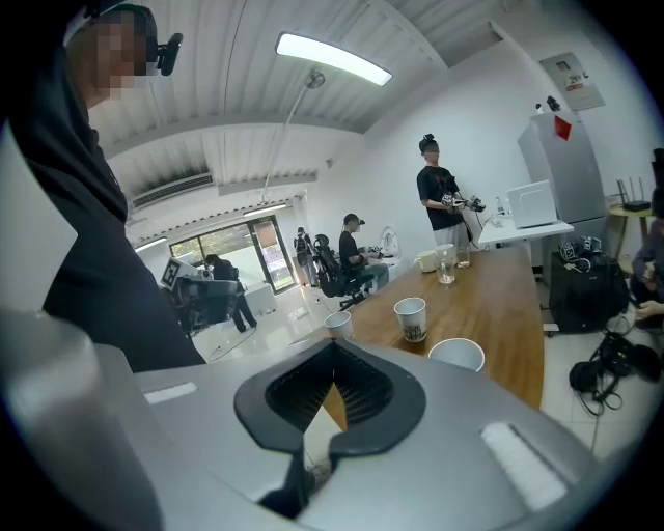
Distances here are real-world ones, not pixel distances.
how far between pixel column 473, row 242 and pixel column 375, row 176
Don't use digits.
=> One hundred eighty-three centimetres
depth of pixel column 229, row 158
Don't use digits.
=> Two hundred two centimetres
How far from the camera would you say pixel column 473, row 242 is? Don't use digits.
=> One hundred fifty-six centimetres
Estimate how far from the lens pixel column 240, row 302 is. Don't use digits.
=> Two hundred fifty-five centimetres
